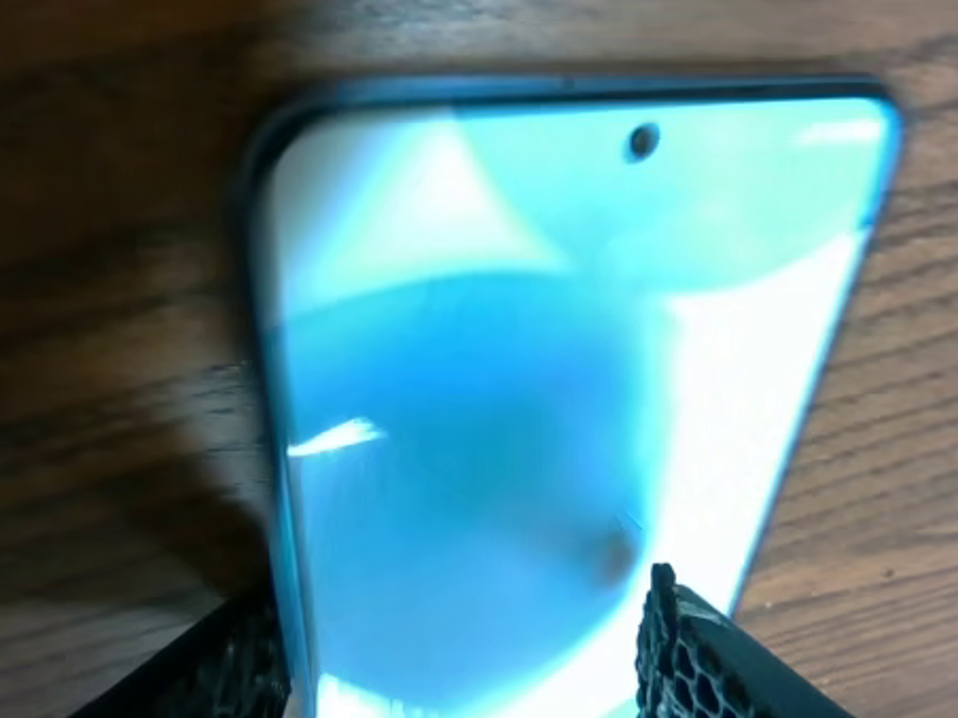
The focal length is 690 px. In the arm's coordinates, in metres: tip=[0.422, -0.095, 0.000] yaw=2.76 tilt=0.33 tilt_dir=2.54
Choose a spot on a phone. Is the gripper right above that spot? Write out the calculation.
Phone: at (554, 250)
Where the gripper would land: (455, 582)
Error right in the picture ≈ 0.012 m
Error up in the picture ≈ 0.049 m
Picture right, in the arm's axes = (cos(yaw), sin(yaw)) = (cos(2.76), sin(2.76)) = (-0.928, 0.372)
Picture up, in the arm's axes = (-sin(yaw), cos(yaw)) = (-0.372, -0.928)
Move = error right · picture right + error up · picture up = 0.012 · (-0.928, 0.372) + 0.049 · (-0.372, -0.928) = (-0.029, -0.041) m
Goal = tip + move = (0.422, -0.095) + (-0.029, -0.041) = (0.393, -0.136) m
Distance to move = √((-0.029)² + (-0.041)²) = 0.050 m
Lined up (within 0.02 m)? 0.050 ≥ 0.02, so no
